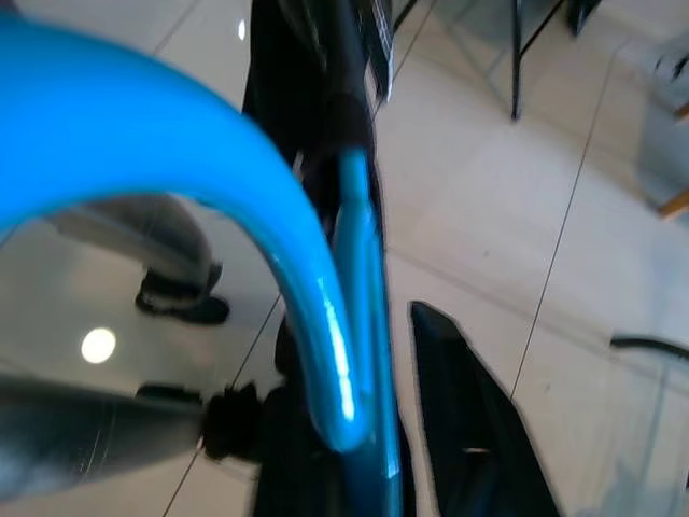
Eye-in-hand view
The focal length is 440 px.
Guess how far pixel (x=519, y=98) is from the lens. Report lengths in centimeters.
116.7cm
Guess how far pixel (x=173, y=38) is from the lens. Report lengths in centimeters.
108.5cm
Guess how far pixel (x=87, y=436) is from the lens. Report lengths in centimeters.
32.2cm
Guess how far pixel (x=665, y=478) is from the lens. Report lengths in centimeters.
93.1cm
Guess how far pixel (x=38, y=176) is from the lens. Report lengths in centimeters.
7.5cm
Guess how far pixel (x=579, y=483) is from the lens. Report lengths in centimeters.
90.1cm
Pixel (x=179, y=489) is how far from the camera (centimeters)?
78.2cm
